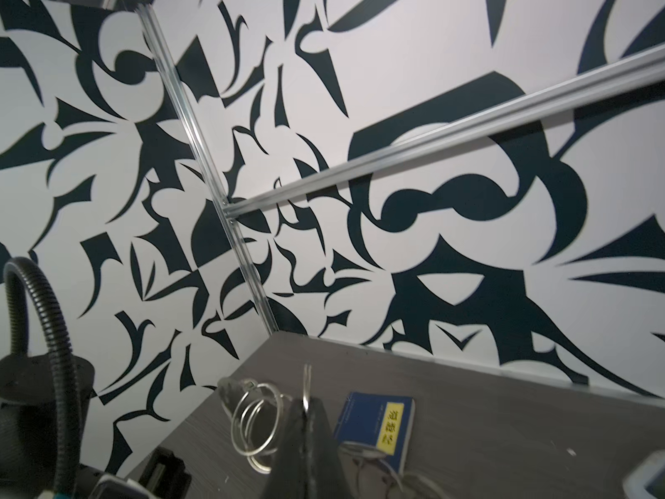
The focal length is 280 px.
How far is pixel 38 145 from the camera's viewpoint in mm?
527

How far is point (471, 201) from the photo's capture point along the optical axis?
0.49 meters

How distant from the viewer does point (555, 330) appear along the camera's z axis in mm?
494

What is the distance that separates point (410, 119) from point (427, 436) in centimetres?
48.4

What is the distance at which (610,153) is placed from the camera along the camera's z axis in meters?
0.38

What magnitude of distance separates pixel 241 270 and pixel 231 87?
498 millimetres

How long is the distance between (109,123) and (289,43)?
473mm

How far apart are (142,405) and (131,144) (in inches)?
24.30

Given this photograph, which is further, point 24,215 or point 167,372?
point 167,372

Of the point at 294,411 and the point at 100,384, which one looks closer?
the point at 294,411

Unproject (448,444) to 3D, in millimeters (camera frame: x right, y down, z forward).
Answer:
(174, 280, 445)

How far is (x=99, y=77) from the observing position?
0.62 metres

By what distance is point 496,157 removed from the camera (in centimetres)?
44.5

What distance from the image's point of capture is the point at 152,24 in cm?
69.3

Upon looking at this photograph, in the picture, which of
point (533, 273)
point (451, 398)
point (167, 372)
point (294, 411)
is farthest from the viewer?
point (167, 372)

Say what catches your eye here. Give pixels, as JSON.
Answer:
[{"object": "keyring", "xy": [257, 419]}]

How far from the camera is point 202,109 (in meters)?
0.74

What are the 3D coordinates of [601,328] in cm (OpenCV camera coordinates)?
(39.7, 11.1, 45.9)
